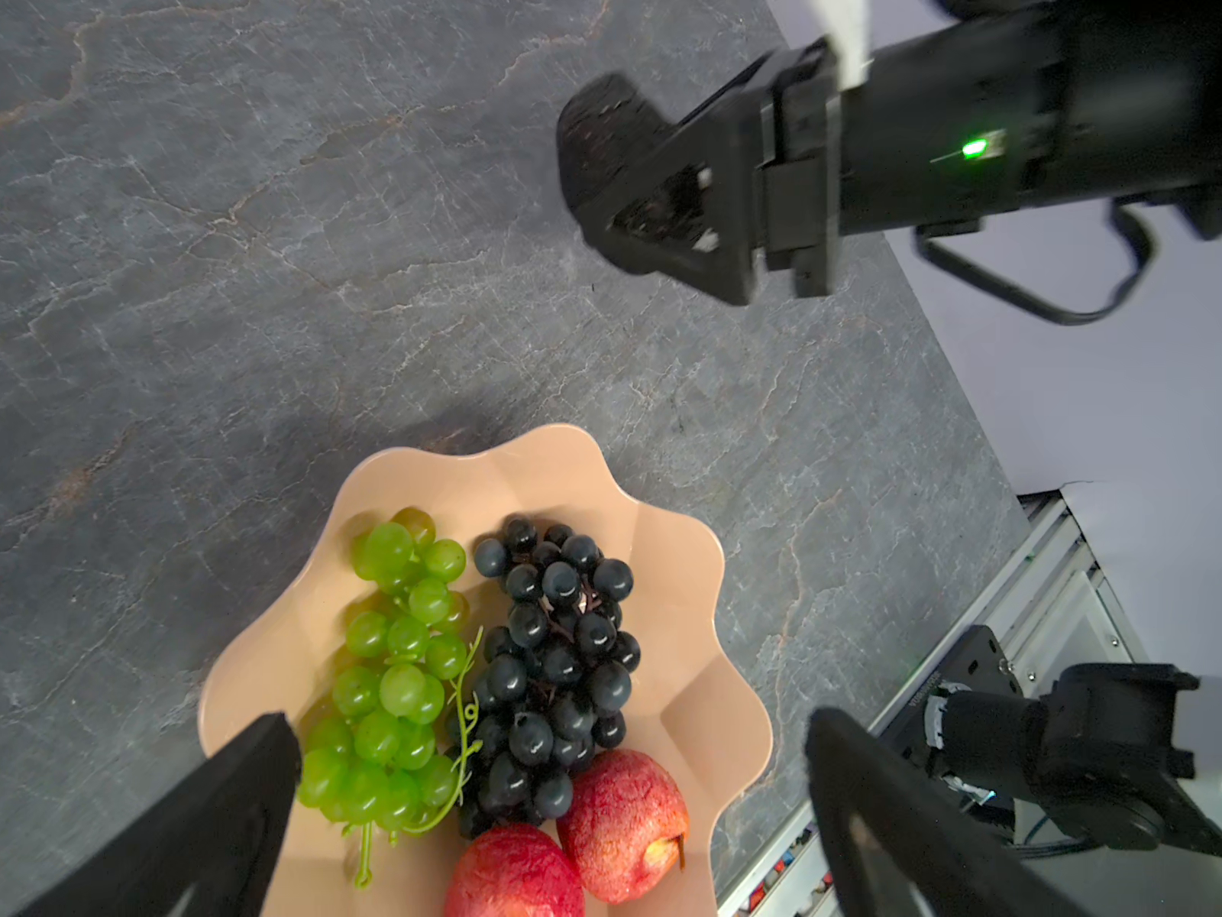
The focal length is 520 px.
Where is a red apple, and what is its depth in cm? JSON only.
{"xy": [512, 873], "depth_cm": 19.8}
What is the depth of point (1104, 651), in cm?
50.9
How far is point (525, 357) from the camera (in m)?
0.337
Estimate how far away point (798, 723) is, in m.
0.353
